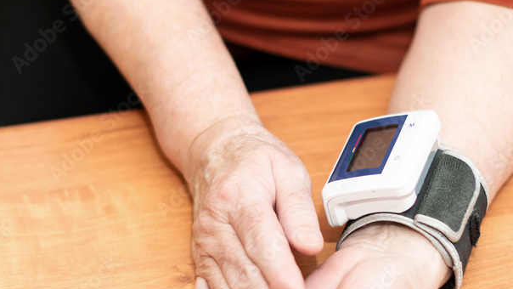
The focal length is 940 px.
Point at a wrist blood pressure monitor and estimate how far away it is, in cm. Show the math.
Position in the image: (409, 187)
Opposite edges: (346, 141), (477, 238)
Apparent size = √((477 - 346)² + (238 - 141)²) = 163 px
True size ≈ 11.0 cm
Depth = focal length · true size / apparent size = 940 · 11.0 / 163 = 63.4 cm
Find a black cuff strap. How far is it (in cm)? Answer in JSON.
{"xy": [442, 214], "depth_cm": 62.6}
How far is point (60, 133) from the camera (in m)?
0.760
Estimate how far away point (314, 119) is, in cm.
76.4
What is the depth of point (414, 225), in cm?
62.2
